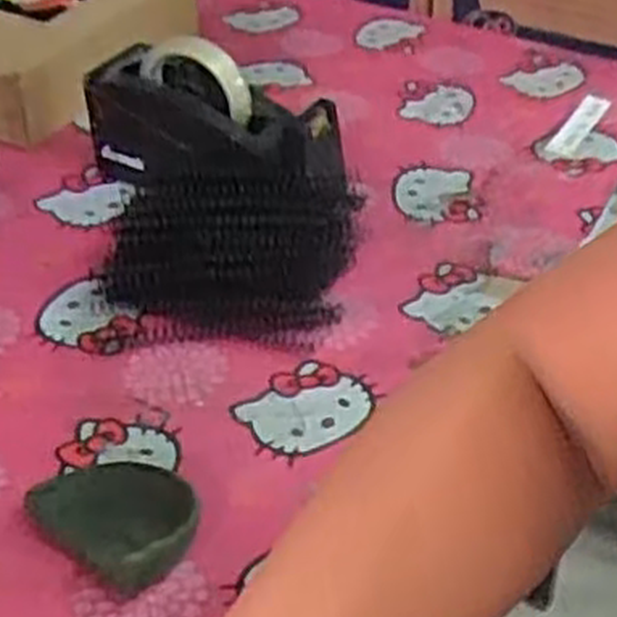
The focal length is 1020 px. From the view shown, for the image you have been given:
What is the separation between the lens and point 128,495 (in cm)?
57.9

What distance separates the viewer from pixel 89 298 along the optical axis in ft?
2.403

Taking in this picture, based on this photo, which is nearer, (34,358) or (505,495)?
(505,495)

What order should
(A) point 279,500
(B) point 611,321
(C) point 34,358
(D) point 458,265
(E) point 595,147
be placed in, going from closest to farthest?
(B) point 611,321 → (A) point 279,500 → (C) point 34,358 → (D) point 458,265 → (E) point 595,147

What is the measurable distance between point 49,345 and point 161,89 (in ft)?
0.748

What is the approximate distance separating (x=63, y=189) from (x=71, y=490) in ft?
1.095

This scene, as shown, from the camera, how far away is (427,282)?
75.2 cm

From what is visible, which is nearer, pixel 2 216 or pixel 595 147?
pixel 2 216

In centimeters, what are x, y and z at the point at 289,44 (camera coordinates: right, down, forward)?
(-1.9, -26.9, 104.7)

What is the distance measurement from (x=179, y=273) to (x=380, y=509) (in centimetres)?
40.8

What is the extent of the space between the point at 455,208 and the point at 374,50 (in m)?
0.294

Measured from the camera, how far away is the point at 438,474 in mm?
343

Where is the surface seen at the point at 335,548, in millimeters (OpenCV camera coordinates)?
(9, 78, 334)

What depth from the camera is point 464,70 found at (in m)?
1.007

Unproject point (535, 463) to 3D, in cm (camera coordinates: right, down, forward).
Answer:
(7.7, 5.2, 34.2)

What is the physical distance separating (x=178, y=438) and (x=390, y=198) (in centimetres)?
29.8

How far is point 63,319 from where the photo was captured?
2.370 ft

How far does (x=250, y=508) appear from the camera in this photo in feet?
1.939

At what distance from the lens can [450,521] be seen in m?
0.339

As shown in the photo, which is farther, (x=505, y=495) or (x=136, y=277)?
(x=136, y=277)

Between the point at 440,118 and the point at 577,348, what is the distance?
2.115 ft

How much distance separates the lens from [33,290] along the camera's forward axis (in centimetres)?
74.3

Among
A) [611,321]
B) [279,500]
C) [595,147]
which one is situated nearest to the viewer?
[611,321]
